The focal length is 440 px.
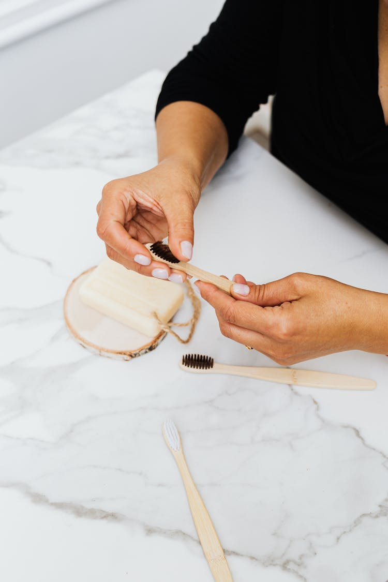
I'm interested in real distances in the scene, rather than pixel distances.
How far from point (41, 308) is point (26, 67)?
908 millimetres

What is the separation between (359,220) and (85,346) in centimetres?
51

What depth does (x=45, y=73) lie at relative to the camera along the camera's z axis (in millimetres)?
1314

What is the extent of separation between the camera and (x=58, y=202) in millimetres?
804

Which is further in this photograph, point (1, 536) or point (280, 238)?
point (280, 238)

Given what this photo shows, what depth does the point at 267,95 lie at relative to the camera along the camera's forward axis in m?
0.90

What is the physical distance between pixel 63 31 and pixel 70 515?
1.27 metres

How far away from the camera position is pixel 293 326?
1.72ft

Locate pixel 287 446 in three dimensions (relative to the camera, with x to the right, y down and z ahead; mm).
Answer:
(121, 201, 568)

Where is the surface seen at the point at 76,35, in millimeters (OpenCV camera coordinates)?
(-346, -755, 1297)

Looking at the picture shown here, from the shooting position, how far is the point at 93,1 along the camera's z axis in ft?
4.01

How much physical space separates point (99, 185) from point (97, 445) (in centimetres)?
48

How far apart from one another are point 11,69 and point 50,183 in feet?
2.05

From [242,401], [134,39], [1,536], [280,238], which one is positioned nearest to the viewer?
[1,536]

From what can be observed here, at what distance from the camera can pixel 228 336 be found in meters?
0.57

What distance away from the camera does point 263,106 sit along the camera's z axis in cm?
174

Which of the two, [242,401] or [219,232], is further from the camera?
[219,232]

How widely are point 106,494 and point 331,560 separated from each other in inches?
10.6

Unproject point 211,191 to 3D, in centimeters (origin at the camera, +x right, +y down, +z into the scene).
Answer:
(3, -19, 83)

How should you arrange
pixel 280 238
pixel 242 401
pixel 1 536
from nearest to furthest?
pixel 1 536 < pixel 242 401 < pixel 280 238

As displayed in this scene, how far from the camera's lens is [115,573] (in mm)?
486

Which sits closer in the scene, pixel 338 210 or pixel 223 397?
pixel 223 397

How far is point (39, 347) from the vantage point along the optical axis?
0.64 m
